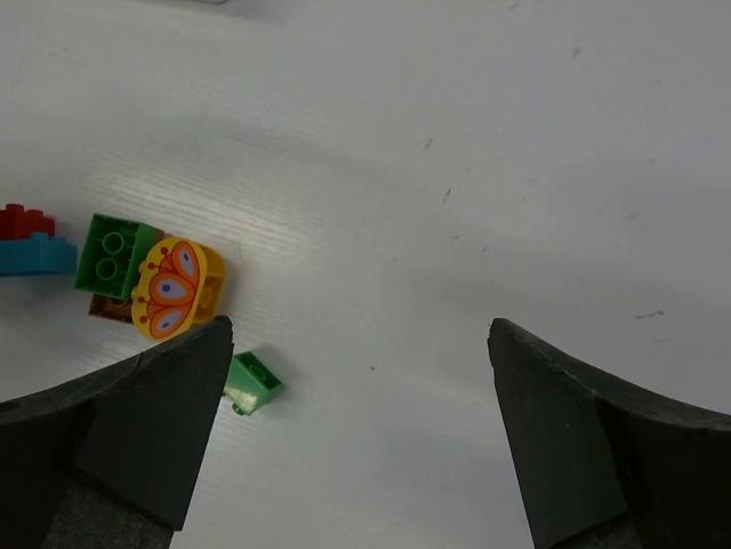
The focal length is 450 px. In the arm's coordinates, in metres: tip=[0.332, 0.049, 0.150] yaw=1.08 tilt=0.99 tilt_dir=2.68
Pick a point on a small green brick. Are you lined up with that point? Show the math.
Small green brick: pixel (251, 383)
Where the gripper would land if lowered straight down: (378, 326)
Offset right in the picture ~ -0.071 m
Offset up in the picture ~ -0.032 m
Picture right, in the arm's axes = (cos(yaw), sin(yaw)) = (cos(1.08), sin(1.08)) = (0.471, 0.882)
Picture up, in the arm's axes = (-sin(yaw), cos(yaw)) = (-0.882, 0.471)
Move = offset right * picture right + offset up * picture up = -0.071 * (0.471, 0.882) + (-0.032) * (-0.882, 0.471) = (-0.005, -0.078) m
Target = tip + move = (0.332, 0.049) + (-0.005, -0.078) = (0.327, -0.029) m
Length of the move = sqrt((-0.005)**2 + (-0.078)**2) = 0.078 m
Lined up (within 0.02 m)? 0.078 >= 0.02, so no
